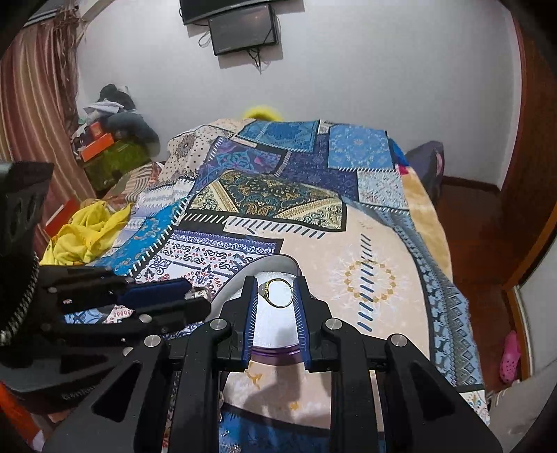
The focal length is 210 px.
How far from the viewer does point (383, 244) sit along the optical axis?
236mm

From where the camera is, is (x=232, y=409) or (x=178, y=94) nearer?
(x=232, y=409)

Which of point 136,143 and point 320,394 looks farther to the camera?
point 136,143

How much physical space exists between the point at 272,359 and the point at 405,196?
1.579 ft

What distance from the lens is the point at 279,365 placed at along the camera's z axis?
0.15 meters

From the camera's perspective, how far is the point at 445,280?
0.633 feet

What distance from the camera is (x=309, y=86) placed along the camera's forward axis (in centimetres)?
108.6

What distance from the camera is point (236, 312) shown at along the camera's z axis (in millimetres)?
88

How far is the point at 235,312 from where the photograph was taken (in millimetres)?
88

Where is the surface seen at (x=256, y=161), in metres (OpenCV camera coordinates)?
(-0.039, -0.181, 0.550)

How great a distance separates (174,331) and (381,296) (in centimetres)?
17.5

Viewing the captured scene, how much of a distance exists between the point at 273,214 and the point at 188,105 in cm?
145.5

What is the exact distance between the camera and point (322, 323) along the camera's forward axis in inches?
3.04

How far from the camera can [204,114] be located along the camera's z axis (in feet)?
4.35

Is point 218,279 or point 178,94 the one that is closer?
point 218,279

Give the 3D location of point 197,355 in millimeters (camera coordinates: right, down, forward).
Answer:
(-24, 42, 60)

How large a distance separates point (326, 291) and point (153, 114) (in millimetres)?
1813

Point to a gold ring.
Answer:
(263, 289)
